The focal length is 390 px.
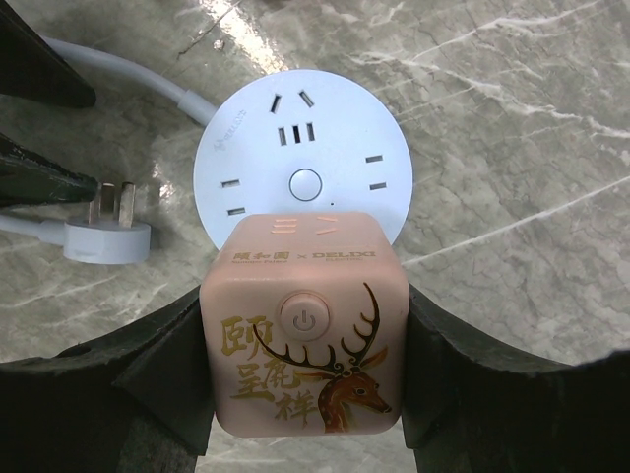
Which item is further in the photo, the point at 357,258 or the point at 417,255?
the point at 417,255

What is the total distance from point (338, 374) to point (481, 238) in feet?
0.48

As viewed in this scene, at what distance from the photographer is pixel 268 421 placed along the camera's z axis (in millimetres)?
110

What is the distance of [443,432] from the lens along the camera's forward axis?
7.7cm

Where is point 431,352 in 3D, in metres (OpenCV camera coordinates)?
(0.024, 0.026, 0.085)

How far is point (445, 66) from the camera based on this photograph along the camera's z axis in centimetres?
20.0

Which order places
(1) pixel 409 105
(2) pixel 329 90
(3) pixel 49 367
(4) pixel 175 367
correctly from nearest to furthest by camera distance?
(3) pixel 49 367, (4) pixel 175 367, (2) pixel 329 90, (1) pixel 409 105

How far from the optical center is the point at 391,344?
10.5 centimetres

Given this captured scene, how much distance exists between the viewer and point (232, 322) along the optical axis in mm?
103

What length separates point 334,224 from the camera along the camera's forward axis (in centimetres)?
13.4

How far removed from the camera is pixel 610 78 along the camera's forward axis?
209 mm

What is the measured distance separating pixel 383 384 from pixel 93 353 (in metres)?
0.07

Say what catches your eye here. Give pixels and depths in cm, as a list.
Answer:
- plug [103,236]: 16.8 cm
- hub [300,163]: 17.5 cm
- pink cube adapter [305,330]: 10.2 cm

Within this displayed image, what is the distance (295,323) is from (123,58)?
0.16 meters

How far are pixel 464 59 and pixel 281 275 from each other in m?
0.17

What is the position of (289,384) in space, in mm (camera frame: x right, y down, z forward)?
(-9, 42, 107)

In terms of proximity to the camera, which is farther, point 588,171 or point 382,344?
point 588,171

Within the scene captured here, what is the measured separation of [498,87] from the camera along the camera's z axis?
0.20 metres
